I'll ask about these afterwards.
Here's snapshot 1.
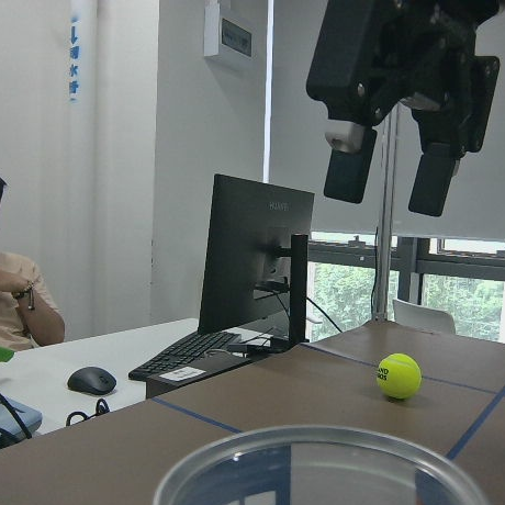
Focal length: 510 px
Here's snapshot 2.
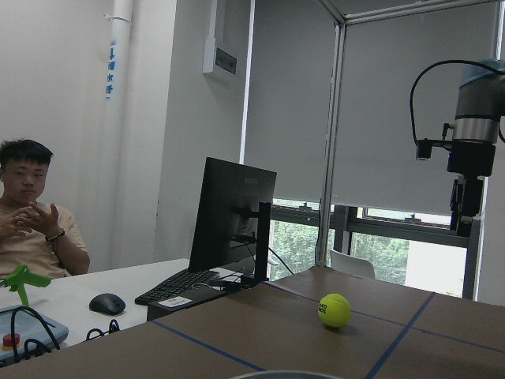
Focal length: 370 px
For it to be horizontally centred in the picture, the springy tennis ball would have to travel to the left.
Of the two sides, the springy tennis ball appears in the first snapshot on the right.
